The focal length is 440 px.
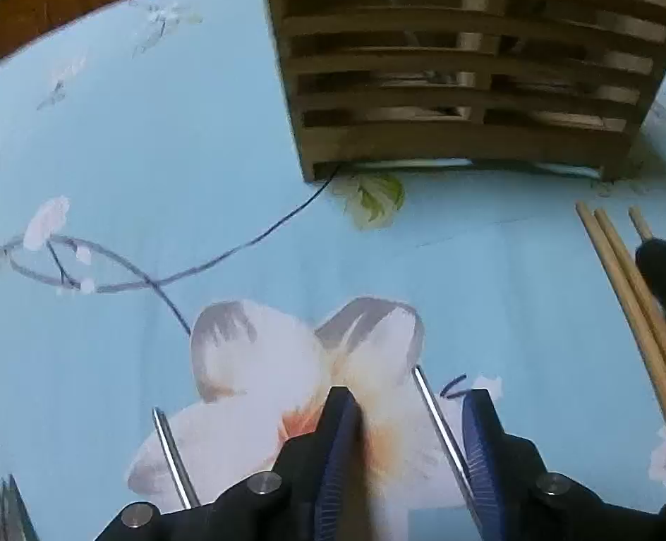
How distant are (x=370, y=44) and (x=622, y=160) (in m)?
0.12

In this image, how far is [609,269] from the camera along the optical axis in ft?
0.45

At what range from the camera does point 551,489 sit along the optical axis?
0.226 ft

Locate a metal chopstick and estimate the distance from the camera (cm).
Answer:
(435, 410), 11.9 cm

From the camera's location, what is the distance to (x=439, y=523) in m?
0.10

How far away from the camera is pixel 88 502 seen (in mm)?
114

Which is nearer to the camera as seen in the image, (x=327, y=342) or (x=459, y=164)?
(x=327, y=342)

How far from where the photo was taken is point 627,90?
0.13 m

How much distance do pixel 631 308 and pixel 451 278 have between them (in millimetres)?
65

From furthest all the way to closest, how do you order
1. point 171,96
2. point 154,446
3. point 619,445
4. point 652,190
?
point 171,96
point 652,190
point 154,446
point 619,445

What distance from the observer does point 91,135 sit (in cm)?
22.2

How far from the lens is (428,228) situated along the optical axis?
0.15 metres

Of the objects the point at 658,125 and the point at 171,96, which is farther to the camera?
the point at 171,96

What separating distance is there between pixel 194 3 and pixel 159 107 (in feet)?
0.52

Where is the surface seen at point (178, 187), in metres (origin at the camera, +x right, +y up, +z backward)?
(-0.069, 0.036, -0.184)

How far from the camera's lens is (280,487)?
0.08 metres

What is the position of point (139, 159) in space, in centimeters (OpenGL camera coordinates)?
(-9.8, 5.5, -20.0)

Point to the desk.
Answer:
(86, 233)

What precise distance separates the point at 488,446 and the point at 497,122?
0.12 meters
